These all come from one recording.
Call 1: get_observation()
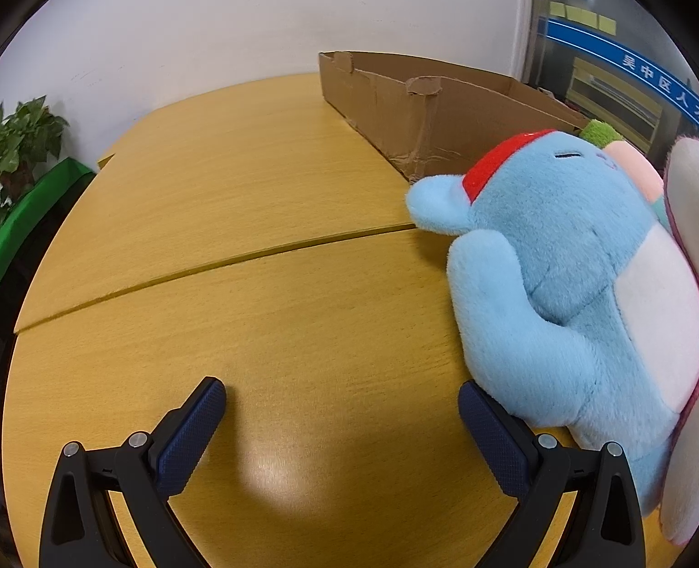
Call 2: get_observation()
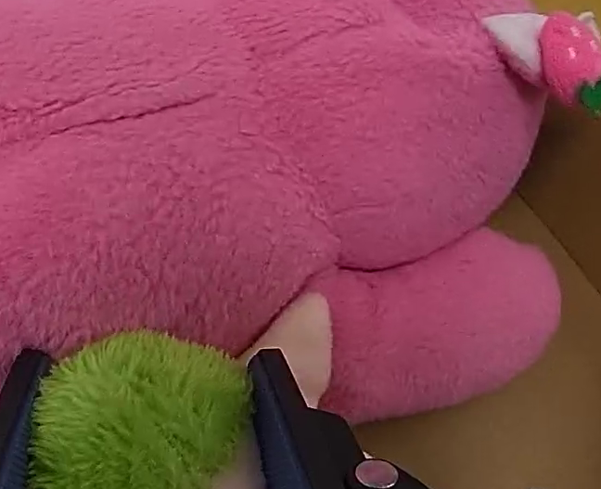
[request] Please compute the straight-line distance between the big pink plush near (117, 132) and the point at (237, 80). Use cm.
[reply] 3.7 centimetres
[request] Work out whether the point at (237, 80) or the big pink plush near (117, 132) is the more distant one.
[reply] the point at (237, 80)
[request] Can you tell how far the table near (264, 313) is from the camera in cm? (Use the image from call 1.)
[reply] 13.5 centimetres
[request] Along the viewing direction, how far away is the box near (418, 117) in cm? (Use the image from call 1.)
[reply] 16.3 centimetres
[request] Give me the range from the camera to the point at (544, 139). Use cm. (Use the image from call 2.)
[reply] 25.3 centimetres
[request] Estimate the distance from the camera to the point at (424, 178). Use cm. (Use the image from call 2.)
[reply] 16.3 centimetres
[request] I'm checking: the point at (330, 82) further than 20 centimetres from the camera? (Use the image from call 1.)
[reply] yes
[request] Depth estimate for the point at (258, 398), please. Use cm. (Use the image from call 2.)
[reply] 11.1 centimetres
